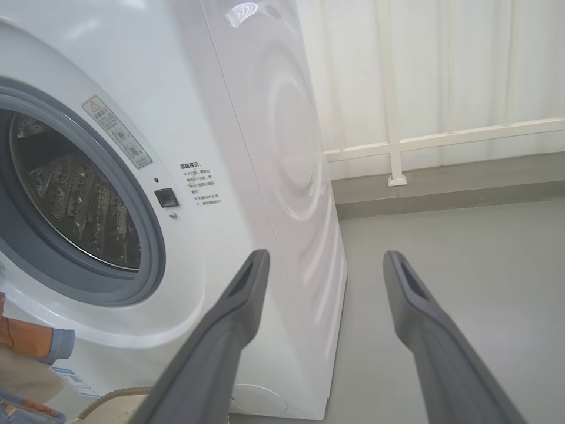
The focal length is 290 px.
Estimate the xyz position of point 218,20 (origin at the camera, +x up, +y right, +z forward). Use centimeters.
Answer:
(18.4, -6.1, 29.7)

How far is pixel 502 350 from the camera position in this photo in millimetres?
500

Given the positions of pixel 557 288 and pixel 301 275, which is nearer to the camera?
pixel 301 275

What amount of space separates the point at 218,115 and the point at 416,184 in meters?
1.041

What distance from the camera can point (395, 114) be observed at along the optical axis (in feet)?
3.508

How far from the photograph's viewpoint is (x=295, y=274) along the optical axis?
42.4 cm

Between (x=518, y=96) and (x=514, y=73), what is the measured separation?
0.263 ft

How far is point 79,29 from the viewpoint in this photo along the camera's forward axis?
26.8 centimetres

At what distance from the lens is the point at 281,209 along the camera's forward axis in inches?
15.88

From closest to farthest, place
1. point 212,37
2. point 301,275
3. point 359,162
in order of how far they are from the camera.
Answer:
1. point 212,37
2. point 301,275
3. point 359,162

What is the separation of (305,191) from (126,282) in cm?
32.2

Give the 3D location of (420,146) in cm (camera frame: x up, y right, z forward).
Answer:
(25.6, 53.7, 109.1)

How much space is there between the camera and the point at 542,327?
1.678ft

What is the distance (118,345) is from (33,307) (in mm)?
171

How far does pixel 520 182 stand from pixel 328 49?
0.843 meters

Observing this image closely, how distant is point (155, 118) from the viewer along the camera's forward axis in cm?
28.6

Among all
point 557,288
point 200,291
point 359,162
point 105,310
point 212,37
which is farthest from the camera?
point 359,162

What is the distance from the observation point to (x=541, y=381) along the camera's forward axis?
42.5 centimetres

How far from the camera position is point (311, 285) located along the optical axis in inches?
19.36

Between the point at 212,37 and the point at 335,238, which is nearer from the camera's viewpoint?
the point at 212,37

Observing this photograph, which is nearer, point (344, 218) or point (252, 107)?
point (252, 107)

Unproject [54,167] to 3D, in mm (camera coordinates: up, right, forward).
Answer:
(84, -437, 606)

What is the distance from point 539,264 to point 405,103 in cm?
71.7
